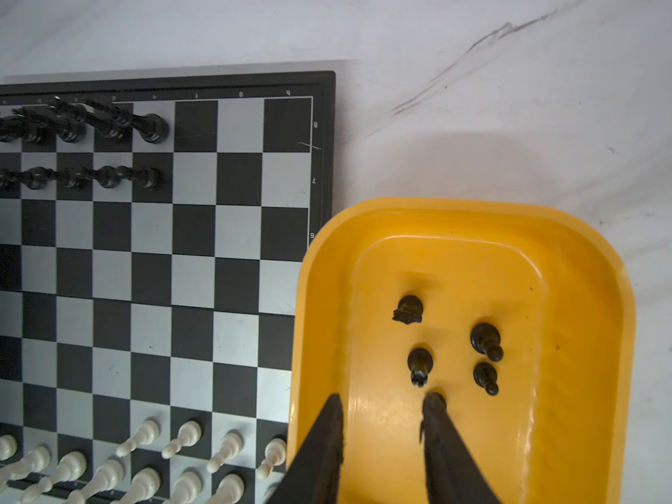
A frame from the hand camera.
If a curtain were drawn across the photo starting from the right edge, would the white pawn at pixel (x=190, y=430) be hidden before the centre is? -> No
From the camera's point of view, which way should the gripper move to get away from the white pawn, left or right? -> Right
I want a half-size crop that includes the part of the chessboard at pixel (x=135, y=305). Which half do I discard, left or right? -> Right
